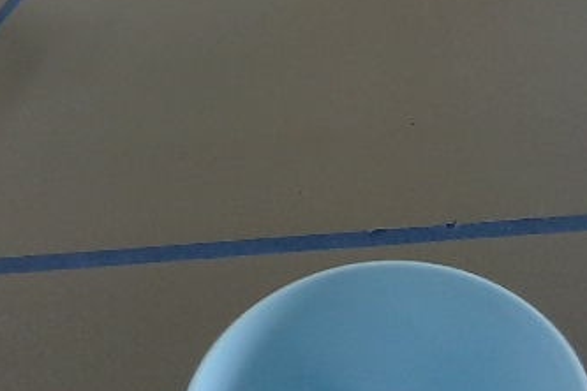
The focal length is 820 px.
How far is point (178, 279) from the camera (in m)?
0.311
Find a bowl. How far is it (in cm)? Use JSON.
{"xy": [395, 361], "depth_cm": 20.5}
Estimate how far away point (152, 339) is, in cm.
28.5
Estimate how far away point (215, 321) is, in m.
0.291
